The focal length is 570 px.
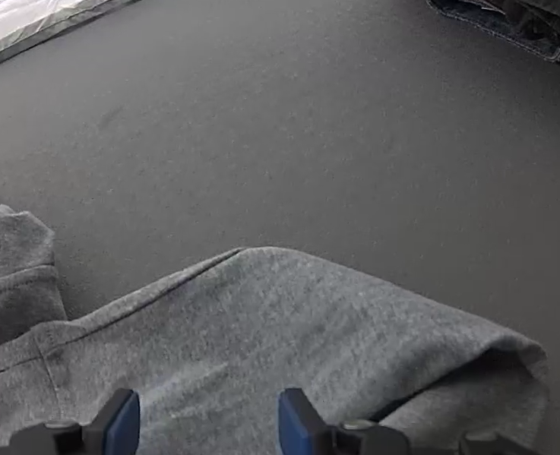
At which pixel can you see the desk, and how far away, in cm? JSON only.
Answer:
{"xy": [278, 129], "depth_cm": 35.0}

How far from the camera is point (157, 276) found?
0.914 feet

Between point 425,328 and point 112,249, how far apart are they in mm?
179

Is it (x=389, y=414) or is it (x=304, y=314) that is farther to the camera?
(x=304, y=314)

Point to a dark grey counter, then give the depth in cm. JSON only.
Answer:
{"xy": [354, 129], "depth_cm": 34.2}

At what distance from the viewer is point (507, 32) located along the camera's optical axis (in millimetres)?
395

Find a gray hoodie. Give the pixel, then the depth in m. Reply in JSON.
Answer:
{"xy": [20, 342], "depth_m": 0.232}

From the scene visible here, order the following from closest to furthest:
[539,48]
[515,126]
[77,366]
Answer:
1. [77,366]
2. [515,126]
3. [539,48]

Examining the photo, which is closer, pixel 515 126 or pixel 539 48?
pixel 515 126

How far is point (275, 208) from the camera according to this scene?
0.995ft

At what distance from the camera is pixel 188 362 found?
231 millimetres

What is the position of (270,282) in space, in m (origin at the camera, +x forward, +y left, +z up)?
(0.240, 0.004, -0.023)

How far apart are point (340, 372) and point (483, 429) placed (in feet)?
0.19

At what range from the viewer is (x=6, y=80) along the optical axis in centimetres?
45.8

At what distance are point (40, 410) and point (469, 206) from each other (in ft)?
0.75

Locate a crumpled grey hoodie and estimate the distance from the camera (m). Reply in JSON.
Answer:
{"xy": [65, 342], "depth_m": 0.235}

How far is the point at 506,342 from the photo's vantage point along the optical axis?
0.580 feet

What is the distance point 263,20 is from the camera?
457mm

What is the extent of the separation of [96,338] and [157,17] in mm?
356

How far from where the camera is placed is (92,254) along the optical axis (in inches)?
11.66

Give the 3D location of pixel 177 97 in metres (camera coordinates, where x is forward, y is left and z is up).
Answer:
(0.392, 0.071, 0.093)
